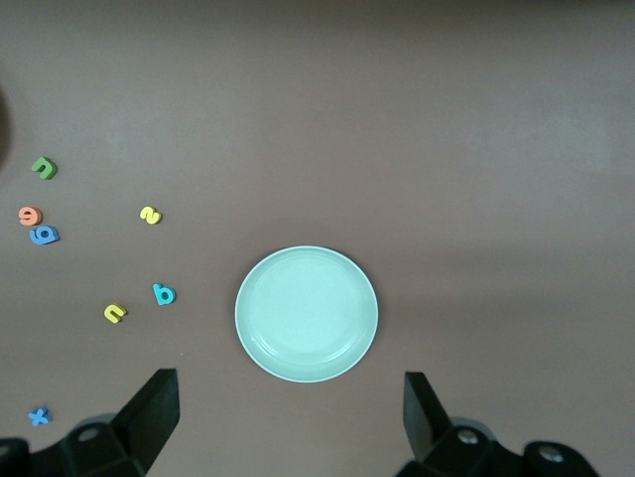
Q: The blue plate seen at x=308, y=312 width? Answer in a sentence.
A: The blue plate seen at x=308, y=312 measures 7.8 inches across.
